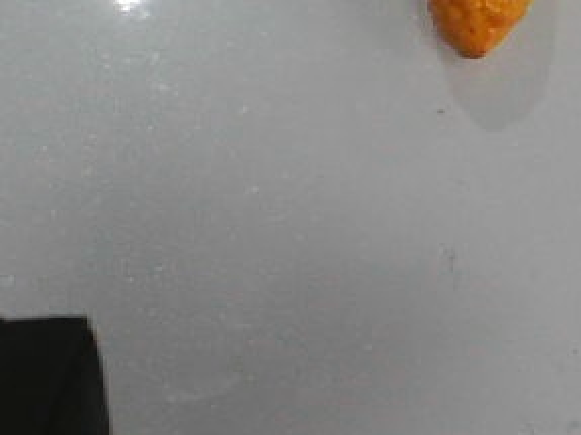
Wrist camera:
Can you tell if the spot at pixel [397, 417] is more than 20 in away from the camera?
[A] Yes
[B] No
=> B
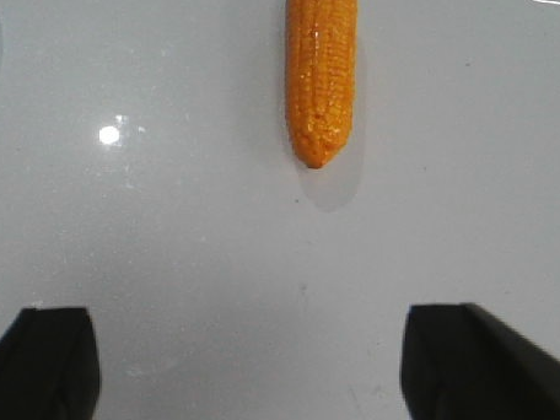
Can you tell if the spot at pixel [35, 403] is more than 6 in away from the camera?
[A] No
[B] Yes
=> A
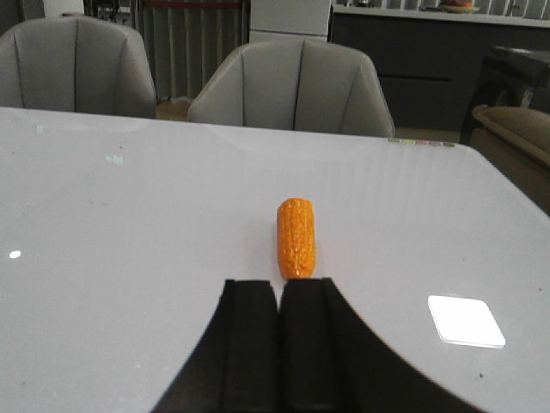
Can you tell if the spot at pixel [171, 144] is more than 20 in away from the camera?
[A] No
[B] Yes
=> B
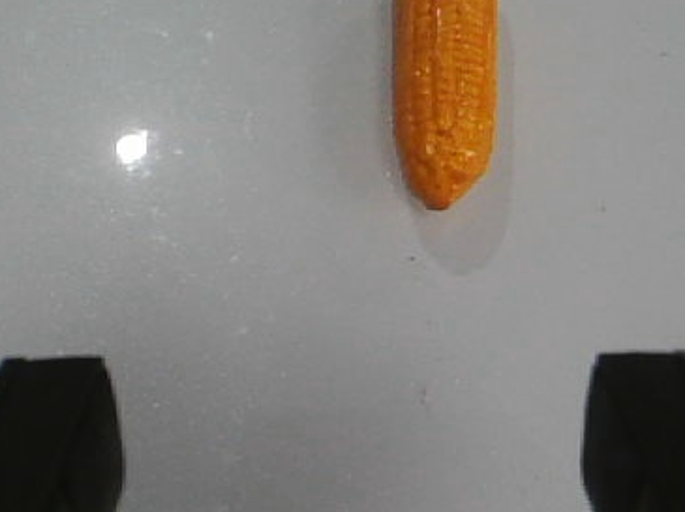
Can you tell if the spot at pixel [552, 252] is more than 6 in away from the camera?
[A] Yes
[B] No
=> A
